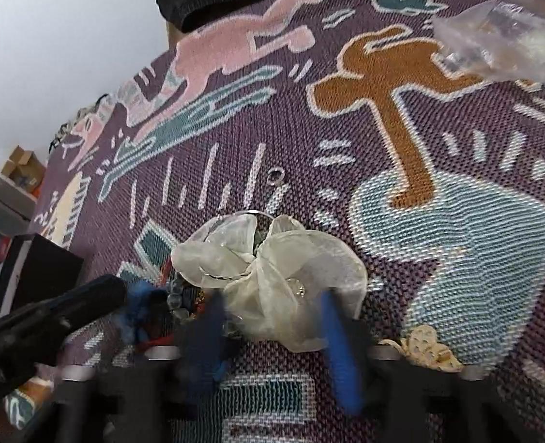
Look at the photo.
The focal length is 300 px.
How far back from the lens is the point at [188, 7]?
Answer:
Estimated at 16.6 inches.
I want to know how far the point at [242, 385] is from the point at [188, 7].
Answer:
Close to 22.3 inches.
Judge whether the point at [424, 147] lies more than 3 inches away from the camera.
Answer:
Yes.
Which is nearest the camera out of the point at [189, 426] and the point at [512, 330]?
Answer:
It's the point at [512, 330].
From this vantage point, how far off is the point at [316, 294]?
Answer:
It's roughly 5.0 inches from the lens.
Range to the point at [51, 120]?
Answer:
I'd say 64.7 inches.
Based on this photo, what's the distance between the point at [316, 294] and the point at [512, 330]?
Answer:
Roughly 3.5 inches in a straight line.
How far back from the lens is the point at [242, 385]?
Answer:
Its depth is about 5.1 inches.
